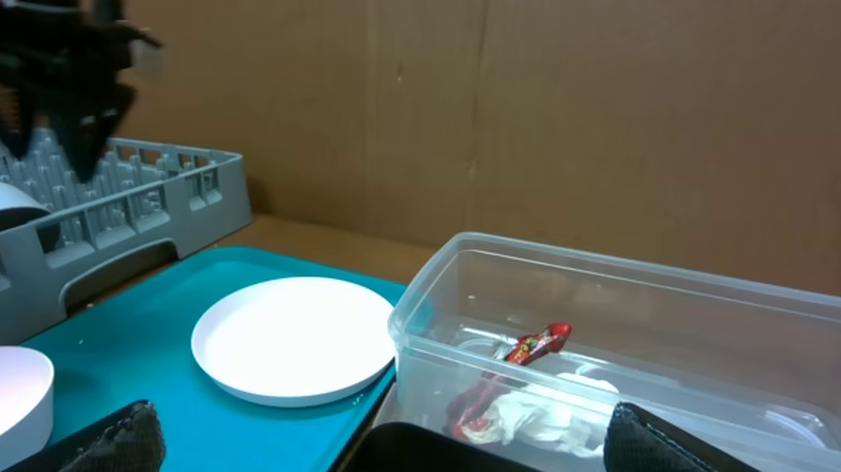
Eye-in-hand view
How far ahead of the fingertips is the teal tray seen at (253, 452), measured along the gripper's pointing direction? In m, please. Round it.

around 0.16 meters

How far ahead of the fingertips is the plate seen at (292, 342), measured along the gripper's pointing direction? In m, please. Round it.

around 0.28 meters

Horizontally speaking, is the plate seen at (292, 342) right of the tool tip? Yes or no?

no

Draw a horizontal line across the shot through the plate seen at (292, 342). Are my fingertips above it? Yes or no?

no

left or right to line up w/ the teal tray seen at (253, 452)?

left

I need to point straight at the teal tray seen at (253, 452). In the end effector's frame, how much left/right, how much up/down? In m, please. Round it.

left 0.09 meters; down 0.18 meters

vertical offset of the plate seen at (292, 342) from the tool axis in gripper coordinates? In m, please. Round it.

down 0.18 meters

